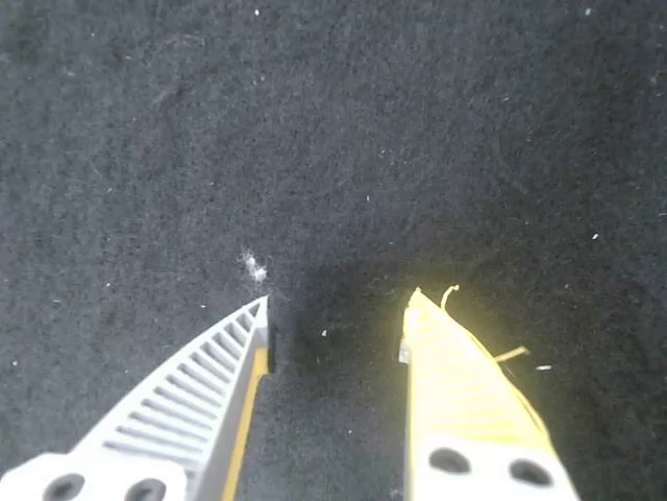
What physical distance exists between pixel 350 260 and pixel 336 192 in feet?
0.065

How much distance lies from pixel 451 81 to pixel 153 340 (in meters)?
0.112

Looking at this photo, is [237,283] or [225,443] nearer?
[225,443]

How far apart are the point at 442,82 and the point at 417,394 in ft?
0.280

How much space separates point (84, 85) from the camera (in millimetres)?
133

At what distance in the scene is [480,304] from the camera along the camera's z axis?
136 mm

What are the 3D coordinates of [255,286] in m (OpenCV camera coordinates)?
(-0.019, 0.012, 0.136)

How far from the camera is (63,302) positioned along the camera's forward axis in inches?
5.38

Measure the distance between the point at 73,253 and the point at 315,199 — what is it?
71 mm

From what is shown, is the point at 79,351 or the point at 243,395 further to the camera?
the point at 79,351

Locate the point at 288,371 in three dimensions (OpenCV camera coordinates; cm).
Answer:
(-0.9, 3.7, 13.7)

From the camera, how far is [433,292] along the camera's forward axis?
13.6 cm

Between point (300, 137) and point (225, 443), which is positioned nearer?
point (225, 443)

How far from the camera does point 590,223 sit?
135 mm

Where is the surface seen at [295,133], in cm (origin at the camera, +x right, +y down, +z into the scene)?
(-0.7, -3.1, 13.3)

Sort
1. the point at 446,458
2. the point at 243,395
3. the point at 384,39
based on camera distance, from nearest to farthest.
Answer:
the point at 446,458, the point at 243,395, the point at 384,39

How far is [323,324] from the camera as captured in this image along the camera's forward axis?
136 mm

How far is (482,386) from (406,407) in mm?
51

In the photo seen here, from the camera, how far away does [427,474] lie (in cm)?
7.1

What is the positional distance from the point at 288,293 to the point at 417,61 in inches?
2.92

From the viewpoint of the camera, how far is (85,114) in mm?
133

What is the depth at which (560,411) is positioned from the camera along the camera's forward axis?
0.455 feet

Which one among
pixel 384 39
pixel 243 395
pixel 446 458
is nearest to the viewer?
pixel 446 458
